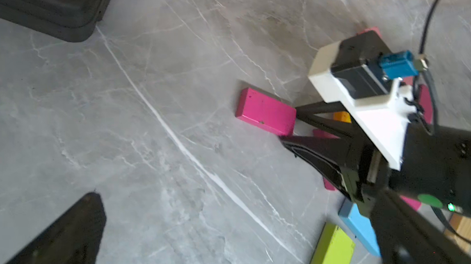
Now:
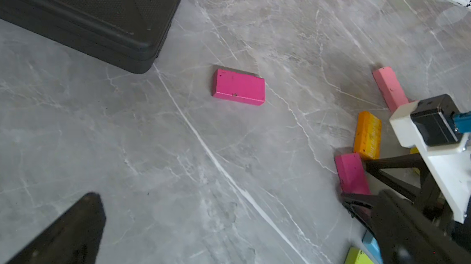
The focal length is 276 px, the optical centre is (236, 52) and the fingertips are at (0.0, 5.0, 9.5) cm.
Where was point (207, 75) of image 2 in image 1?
[168, 42]
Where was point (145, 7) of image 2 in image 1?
out of view
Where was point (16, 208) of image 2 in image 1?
out of view
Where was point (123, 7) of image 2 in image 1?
out of view
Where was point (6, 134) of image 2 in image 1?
out of view
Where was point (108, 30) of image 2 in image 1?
out of view
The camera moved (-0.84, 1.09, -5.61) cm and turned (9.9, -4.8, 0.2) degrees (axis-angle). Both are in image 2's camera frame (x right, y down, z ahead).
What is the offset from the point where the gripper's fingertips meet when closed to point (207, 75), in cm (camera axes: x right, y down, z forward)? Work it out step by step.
In image 1: (168, 42)
Lens distortion: small
Corrected for the turn = (168, 42) rotated by (-9.9, 4.8, -0.2) degrees = (192, 90)
Disparity in x = 192 - 207 = -15 px
Pixels from centre = 192 - 236 = -44 px
Depth = (focal length * move right - pixels from centre * move ahead) / disparity = (276 * (-0.84) - (-44) * (-5.61)) / (-15) = (-231.84 - 246.84) / (-15) = -478.68 / (-15) = 31.9 cm
Right of the camera ~ -3.4 cm
Down from the camera ~ 2.5 cm
From the fingertips = (right, down, depth) - fingertips = (-3.4, 2.5, 31.9) - (0.0, 5.0, 9.5) = (-3.4, -2.5, 22.4) cm
Would closing now pinch that exact spot? no
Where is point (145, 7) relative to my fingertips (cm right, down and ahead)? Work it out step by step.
In image 1: out of view, so can't triangulate
Depth ~ 25.4 cm
Right of the camera ~ -8.4 cm
Down from the camera ~ -3.9 cm
From the fingertips = (right, down, depth) - fingertips = (-8.4, -3.9, 25.4) - (0.0, 5.0, 9.5) = (-8.4, -8.9, 15.9) cm
Would closing now pinch that exact spot? no
